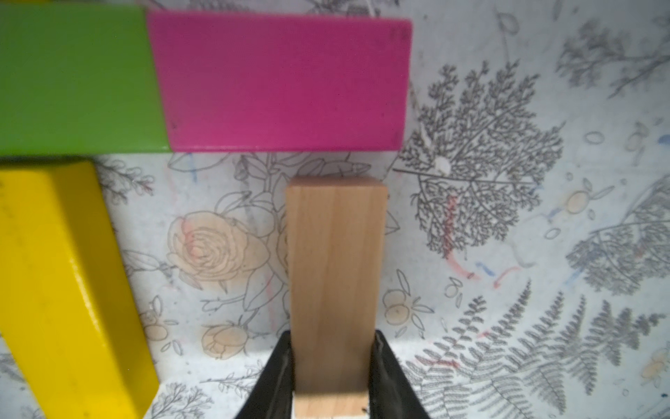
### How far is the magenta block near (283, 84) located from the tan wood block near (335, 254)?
0.047 m.

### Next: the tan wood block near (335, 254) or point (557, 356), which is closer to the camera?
The tan wood block near (335, 254).

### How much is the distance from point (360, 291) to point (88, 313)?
0.087 m.

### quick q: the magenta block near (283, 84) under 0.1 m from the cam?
Yep.

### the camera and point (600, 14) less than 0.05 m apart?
Nope.

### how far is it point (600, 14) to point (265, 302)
0.143 m.

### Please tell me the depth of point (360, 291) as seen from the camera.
0.078 m.

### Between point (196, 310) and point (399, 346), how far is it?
0.087 m.

